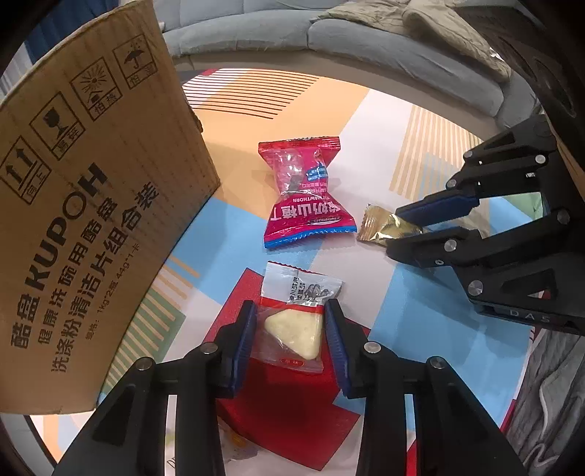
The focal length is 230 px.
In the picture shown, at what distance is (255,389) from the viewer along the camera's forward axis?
111 mm

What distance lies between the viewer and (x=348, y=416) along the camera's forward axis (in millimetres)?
100

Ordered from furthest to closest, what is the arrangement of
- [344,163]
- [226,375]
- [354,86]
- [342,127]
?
[354,86], [342,127], [344,163], [226,375]

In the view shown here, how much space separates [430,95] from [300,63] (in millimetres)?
497

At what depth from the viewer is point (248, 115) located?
20.9cm

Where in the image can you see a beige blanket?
[420,22]

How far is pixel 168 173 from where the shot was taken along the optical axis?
11.1 cm

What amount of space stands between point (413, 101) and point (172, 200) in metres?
0.850

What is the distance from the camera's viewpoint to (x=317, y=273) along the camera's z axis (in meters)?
0.136

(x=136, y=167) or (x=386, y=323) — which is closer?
(x=136, y=167)

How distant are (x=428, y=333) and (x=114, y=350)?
217 millimetres

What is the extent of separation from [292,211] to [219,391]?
10.2 cm

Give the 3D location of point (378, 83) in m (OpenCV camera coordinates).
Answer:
(0.317, -0.587, 0.594)

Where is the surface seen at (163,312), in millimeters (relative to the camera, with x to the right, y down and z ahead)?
(-86, 43, 132)

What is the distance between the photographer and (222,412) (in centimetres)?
10.5

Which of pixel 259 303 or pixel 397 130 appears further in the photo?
pixel 397 130

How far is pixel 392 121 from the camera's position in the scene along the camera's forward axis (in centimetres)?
19.5

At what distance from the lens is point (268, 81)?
0.245m
